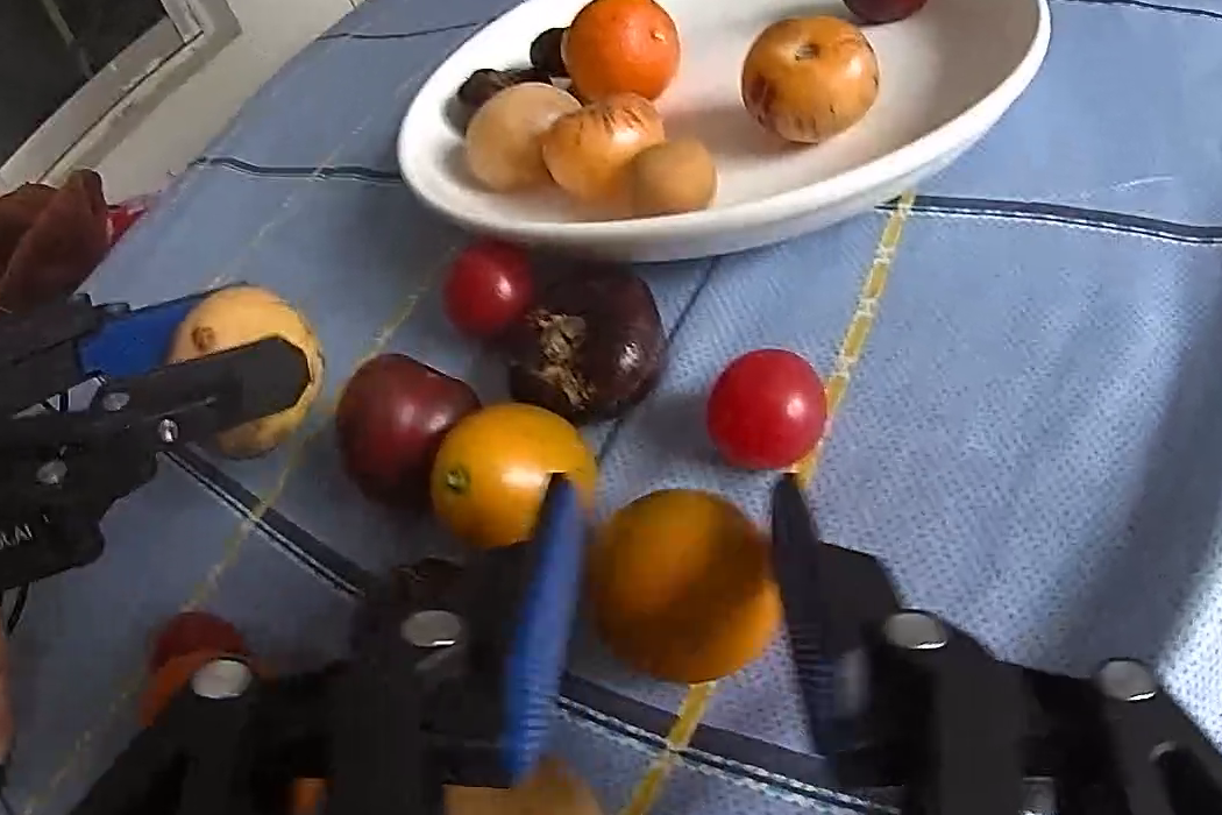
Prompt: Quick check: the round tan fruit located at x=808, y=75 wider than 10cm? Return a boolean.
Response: False

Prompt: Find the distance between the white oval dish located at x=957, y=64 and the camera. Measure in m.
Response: 0.244m

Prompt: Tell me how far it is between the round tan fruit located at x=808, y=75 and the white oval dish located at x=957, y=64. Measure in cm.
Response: 7.7cm

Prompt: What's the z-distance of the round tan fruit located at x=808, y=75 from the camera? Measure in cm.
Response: 20.9cm

